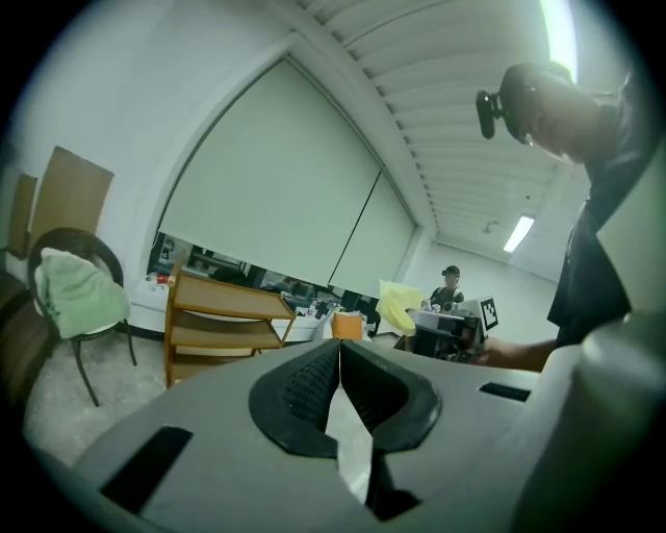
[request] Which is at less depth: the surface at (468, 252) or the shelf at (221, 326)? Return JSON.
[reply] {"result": "shelf at (221, 326)"}
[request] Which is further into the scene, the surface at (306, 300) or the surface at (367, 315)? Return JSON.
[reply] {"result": "surface at (367, 315)"}
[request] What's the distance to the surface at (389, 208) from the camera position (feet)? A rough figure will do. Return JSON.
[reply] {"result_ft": 8}
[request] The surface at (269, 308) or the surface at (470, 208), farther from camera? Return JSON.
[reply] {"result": "surface at (470, 208)"}
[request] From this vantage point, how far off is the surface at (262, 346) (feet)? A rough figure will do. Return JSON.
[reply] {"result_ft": 3}
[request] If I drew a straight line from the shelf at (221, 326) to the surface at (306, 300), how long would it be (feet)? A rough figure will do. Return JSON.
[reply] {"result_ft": 5}
